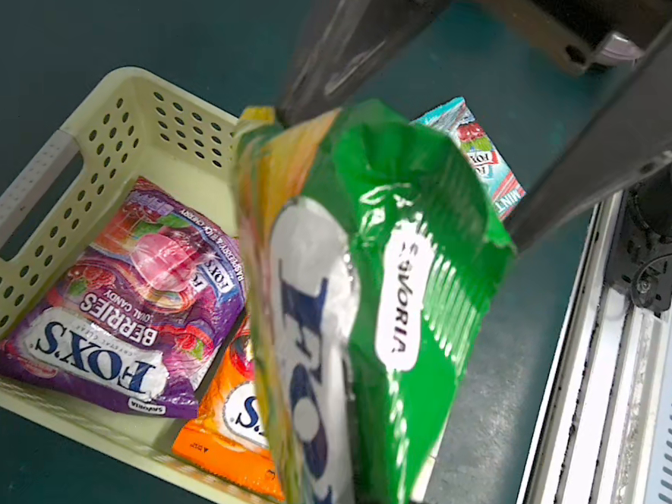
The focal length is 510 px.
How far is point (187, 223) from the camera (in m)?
0.366
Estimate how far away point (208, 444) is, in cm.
32.7
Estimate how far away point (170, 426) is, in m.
0.340
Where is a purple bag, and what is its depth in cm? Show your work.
Pixel: (122, 333)
Opposite edges: (65, 273), (222, 343)
Apparent span = √((222 - 65)² + (343 - 273)²) = 172 px
True span ≈ 10.8 cm
Depth = focal length · true span / apparent span = 510 · 10.8 / 172 = 32.0 cm
